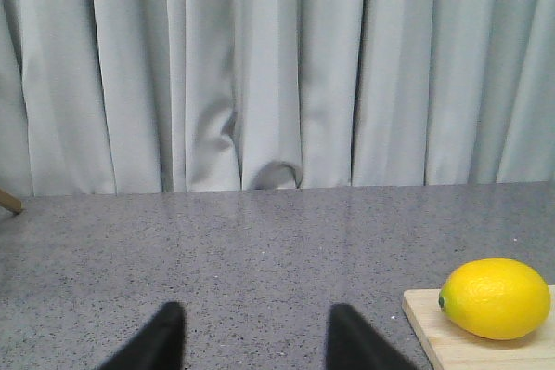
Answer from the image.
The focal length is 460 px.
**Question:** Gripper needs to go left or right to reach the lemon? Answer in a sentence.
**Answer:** Relative to my fingers, the lemon is on my right.

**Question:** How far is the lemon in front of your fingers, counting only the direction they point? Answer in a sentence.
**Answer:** Projected onto the approach axis, the distance from the fingertips to the lemon comes to 212 mm.

